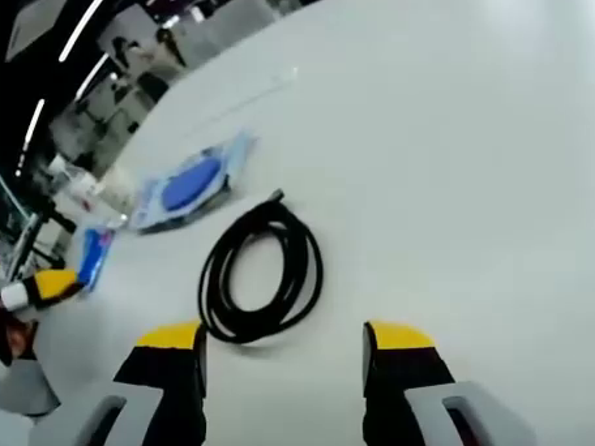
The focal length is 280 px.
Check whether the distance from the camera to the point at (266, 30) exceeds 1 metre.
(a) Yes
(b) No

(b)

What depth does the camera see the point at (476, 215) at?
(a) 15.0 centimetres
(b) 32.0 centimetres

(a)

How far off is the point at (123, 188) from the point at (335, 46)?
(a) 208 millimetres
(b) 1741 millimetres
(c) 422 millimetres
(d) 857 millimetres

(c)

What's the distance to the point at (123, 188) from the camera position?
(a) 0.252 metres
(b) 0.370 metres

(b)

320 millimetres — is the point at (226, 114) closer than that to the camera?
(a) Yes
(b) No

(b)

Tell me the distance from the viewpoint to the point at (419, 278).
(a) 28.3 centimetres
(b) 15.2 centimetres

(b)

